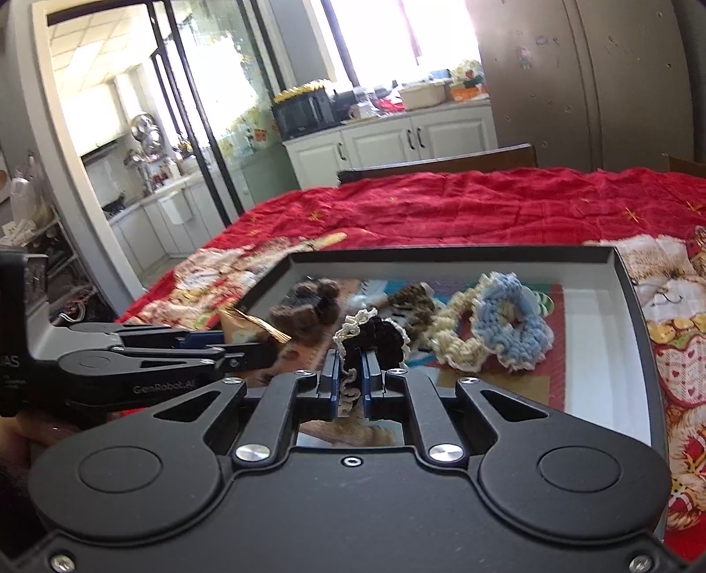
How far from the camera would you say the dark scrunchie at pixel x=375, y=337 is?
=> 13.8 centimeters.
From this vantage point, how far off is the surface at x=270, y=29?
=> 185.2 centimeters.
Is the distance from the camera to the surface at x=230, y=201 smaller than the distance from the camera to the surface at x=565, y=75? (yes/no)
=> No.
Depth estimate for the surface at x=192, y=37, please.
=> 159.2 centimeters.
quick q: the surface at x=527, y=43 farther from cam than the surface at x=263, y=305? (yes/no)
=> Yes.
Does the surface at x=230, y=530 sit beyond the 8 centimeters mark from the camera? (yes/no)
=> No.
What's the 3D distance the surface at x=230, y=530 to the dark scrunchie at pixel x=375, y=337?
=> 10.7 centimeters.
